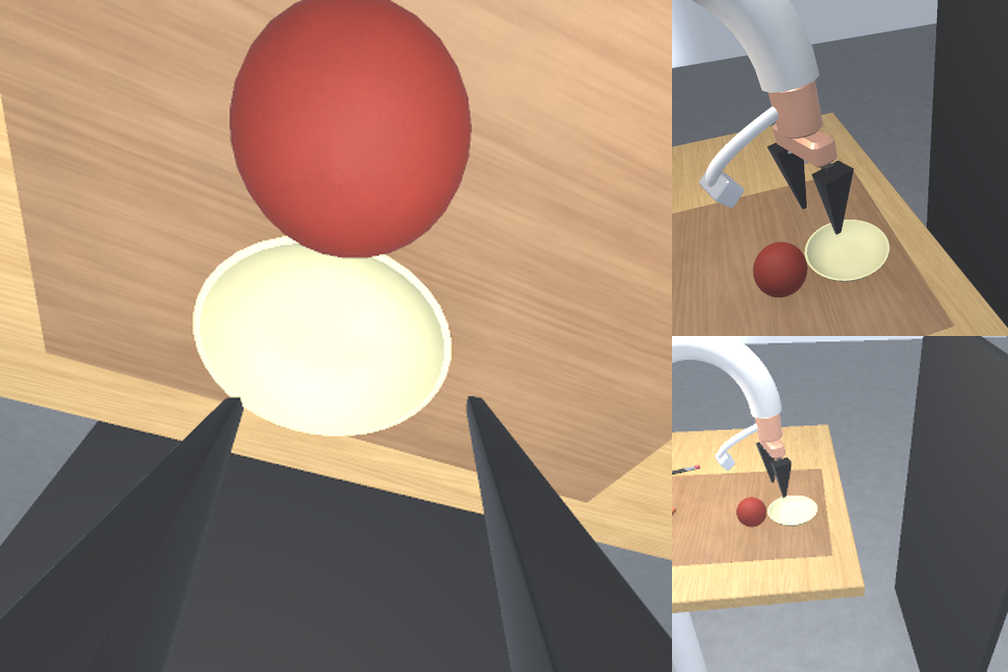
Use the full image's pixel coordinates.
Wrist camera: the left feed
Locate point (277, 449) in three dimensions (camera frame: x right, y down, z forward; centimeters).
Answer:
(-3.7, 7.4, 26.9)

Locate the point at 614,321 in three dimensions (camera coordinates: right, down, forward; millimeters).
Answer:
(132, -7, 175)

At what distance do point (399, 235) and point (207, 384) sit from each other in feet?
0.556

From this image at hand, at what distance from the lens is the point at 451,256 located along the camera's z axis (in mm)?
168

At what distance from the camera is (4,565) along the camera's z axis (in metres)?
0.452

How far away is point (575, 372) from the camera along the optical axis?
19.6 centimetres

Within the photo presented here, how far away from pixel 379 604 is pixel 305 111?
56.4cm

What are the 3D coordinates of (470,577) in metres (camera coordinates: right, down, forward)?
(0.191, 0.338, 0.548)

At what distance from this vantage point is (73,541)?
18.87 inches

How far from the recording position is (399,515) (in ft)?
1.942

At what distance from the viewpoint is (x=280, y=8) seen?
4.97 inches

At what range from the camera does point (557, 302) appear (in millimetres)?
173

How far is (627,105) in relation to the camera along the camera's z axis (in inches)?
4.88

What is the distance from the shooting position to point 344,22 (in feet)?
0.274
